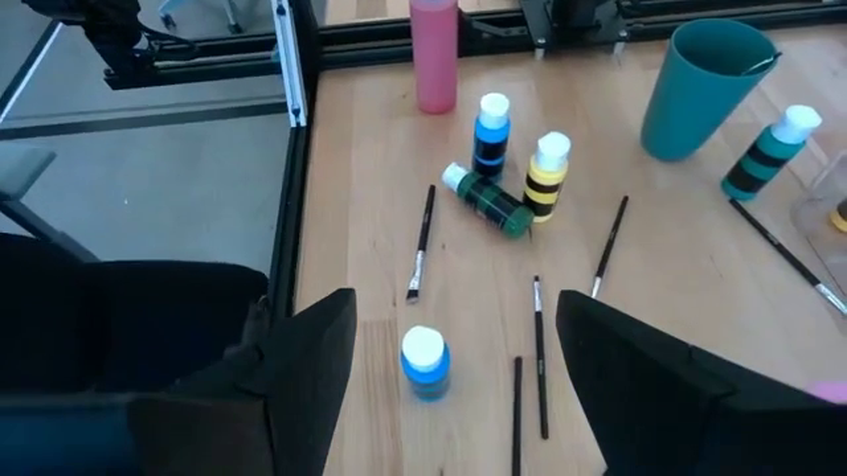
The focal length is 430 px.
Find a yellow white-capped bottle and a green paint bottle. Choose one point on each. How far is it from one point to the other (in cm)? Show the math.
Yellow white-capped bottle: pixel (548, 163), depth ≈ 36.9 cm
Green paint bottle: pixel (483, 196), depth ≈ 42.3 cm
Difference in the image plane ≈ 5.3 cm
Depth difference = 42.3 - 36.9 = 5.4 cm
Straight-line distance = sqrt(difference in the image plane^2 + depth difference^2) = sqrt(5.3^2 + 5.4^2) = 7.6 cm
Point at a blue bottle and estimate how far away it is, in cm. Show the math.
Pixel: (492, 126)
Edges: (484, 176), (498, 92)
Span in the image = sqrt((498 - 484)^2 + (176 - 92)^2) = 85 px
Actual span ≈ 8.7 cm
Distance from the camera = focal length * actual span / span in the image = 430 * 8.7 / 85 = 44.0 cm
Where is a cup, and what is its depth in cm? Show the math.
Pixel: (707, 79)
Edges: (666, 56), (728, 114)
Span in the image = sqrt((728 - 666)^2 + (114 - 56)^2) = 85 px
Actual span ≈ 7.9 cm
Distance from the camera = focal length * actual span / span in the image = 430 * 7.9 / 85 = 40.0 cm
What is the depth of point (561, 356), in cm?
36.5
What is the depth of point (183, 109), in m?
1.83
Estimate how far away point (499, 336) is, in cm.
37.8
